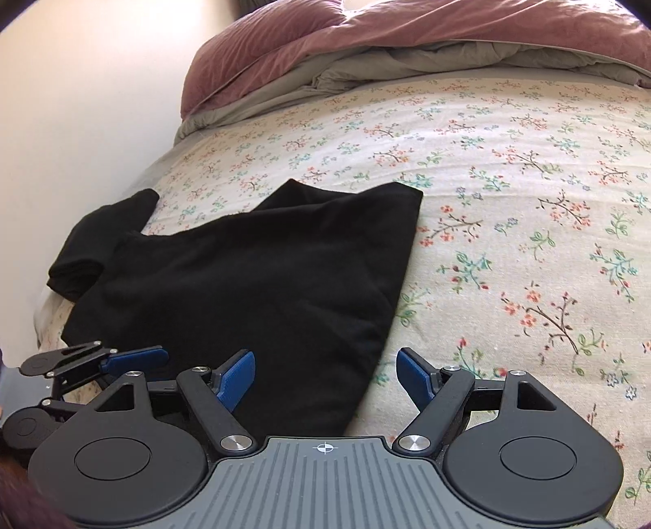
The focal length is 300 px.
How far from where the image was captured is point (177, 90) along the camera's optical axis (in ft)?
4.706

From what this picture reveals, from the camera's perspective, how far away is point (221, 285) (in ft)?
0.952

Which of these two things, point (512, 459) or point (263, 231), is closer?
point (512, 459)

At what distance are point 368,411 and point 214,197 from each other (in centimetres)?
43.7

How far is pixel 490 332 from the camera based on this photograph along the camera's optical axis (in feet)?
0.581

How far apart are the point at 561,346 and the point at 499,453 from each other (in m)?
0.148

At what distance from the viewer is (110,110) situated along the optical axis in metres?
1.089

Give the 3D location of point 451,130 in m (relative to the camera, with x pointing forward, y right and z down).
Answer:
(0.355, 0.169, -0.207)

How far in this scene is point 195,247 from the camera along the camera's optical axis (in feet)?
1.154

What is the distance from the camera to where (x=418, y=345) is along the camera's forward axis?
19.3 cm

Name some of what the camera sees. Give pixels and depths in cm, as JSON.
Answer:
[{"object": "floral sheet", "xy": [509, 171], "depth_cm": 26.4}, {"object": "black pants", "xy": [252, 277], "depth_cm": 28.5}]

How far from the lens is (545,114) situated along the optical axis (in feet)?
1.029

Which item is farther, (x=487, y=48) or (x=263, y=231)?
(x=487, y=48)

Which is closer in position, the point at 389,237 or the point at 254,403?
the point at 254,403

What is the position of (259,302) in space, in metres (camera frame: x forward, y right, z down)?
(0.263, -0.060, 0.019)

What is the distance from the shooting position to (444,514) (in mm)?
38

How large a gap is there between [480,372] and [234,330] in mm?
196

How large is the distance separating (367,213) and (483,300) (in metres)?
0.127
